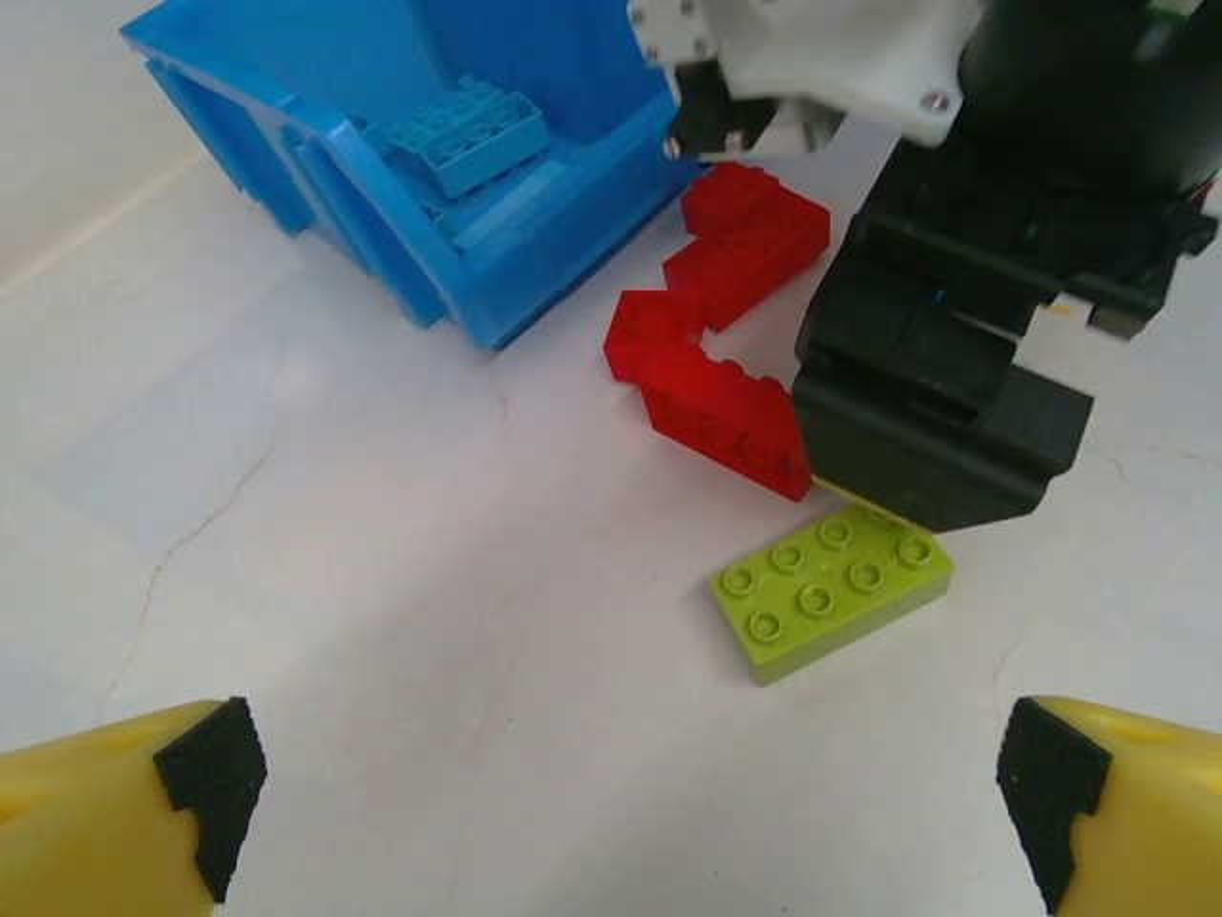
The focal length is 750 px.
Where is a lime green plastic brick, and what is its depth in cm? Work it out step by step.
Position in the image: (854, 572)
Edges: (808, 530), (862, 636)
Span in pixels = √((862 - 808)² + (636 - 530)²) = 119 px
Physical span ≈ 3.4 cm
Depth = focal length × physical span / span in pixels = 750 × 3.4 / 119 = 21.4 cm
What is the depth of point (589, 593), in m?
0.254
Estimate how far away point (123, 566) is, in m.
0.312
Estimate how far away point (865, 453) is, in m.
0.178
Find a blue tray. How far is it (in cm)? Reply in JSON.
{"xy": [569, 205], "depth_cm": 29.4}
